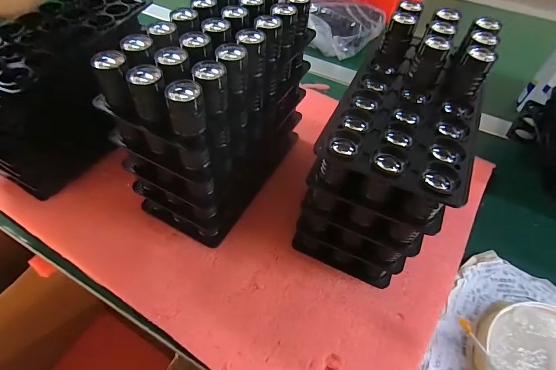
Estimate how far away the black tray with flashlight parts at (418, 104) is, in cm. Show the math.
Edges: (445, 8), (398, 217)
Physical span ≈ 17.1 cm
Span in the image = sqrt((445 - 398)^2 + (217 - 8)^2) = 214 px
Focal length ≈ 320 px
Distance from the camera = focal length * physical span / span in the image = 320 * 17.1 / 214 = 25.6 cm
